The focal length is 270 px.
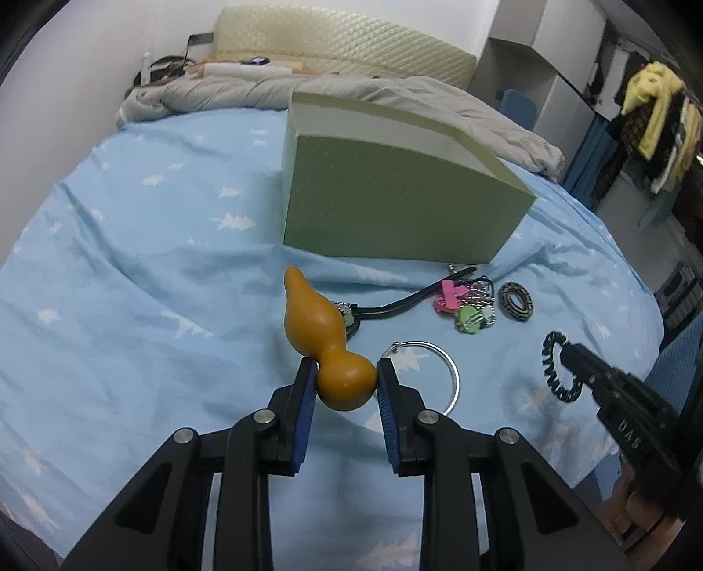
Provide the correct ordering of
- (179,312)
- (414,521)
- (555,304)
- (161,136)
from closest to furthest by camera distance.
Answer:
(414,521) < (179,312) < (555,304) < (161,136)

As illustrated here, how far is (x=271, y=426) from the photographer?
7.1cm

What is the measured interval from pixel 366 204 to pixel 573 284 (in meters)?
0.380

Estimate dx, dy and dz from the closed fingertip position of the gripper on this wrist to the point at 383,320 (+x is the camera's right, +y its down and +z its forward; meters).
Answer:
(0.029, -0.015, 0.078)

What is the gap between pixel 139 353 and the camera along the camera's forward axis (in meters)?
0.137

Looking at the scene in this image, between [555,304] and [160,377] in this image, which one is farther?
[555,304]

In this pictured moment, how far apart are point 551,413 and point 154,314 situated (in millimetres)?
326

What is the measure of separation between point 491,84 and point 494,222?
2219mm

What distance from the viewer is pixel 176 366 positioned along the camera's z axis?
0.138 m

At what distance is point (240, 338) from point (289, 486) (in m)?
0.099

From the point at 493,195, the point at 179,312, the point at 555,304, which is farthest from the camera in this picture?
the point at 555,304

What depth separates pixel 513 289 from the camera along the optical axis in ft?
0.865

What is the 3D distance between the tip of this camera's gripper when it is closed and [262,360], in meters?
0.062

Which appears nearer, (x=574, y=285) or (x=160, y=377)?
(x=160, y=377)

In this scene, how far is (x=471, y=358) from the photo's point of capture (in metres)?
0.200

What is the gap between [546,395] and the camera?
18.0 cm

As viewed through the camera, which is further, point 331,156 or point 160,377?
point 331,156

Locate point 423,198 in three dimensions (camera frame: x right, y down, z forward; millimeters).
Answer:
(64, -80, 208)

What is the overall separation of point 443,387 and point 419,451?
0.416 feet

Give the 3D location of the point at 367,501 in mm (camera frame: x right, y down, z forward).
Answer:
(12, 116, 120)

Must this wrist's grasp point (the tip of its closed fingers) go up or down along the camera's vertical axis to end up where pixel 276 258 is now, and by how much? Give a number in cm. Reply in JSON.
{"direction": "up", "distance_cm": 6.2}

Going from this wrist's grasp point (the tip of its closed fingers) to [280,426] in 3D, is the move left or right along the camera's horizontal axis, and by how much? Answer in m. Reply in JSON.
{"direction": "left", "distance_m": 0.019}

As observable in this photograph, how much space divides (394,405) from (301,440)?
0.032 meters

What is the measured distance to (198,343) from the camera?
149mm

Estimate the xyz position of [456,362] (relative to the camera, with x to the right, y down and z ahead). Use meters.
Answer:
(0.087, 0.052, 0.196)

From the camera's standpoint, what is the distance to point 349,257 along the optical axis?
0.245 metres

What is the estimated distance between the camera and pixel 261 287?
19.3 centimetres
